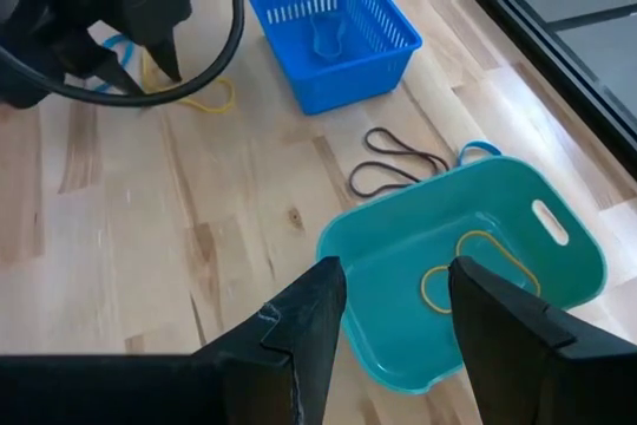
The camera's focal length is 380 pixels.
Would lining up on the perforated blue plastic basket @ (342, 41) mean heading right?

no

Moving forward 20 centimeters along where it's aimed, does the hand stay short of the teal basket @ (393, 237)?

no

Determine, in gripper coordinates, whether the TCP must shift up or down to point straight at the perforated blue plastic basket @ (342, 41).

up

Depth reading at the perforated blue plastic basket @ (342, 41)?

38.4 centimeters

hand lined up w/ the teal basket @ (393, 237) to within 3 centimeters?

no

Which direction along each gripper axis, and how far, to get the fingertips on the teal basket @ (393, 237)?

right: 0.8 centimeters, then down: 5.7 centimeters, then forward: 14.9 centimeters

